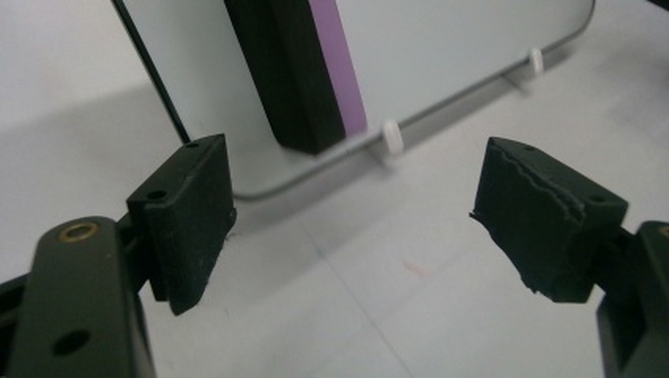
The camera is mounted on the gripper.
> What's the camera depth reading for the surface at x=48, y=183? Report lengths in cm. Round it. Number only.
21
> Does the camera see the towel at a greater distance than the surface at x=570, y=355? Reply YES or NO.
not in the image
> Which is the far one, the eraser or the surface at x=81, y=180?
surface at x=81, y=180
